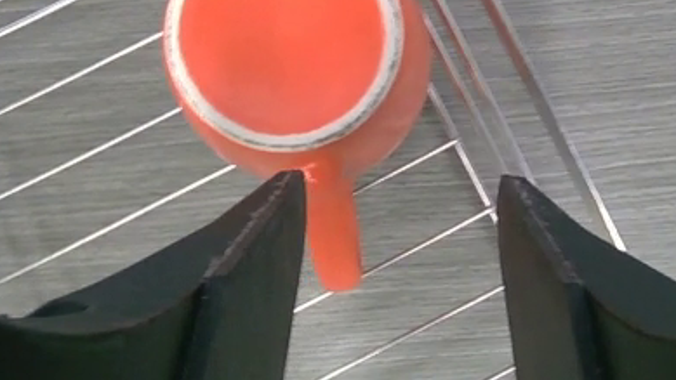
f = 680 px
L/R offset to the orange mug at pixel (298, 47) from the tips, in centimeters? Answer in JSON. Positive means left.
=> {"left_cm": 2.4}
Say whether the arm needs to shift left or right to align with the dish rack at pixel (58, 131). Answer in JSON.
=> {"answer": "left"}
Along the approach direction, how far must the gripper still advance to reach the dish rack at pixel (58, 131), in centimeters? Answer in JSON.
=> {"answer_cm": 9.6}
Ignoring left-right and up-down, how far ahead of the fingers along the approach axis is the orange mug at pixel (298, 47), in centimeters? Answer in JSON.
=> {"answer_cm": 3.4}
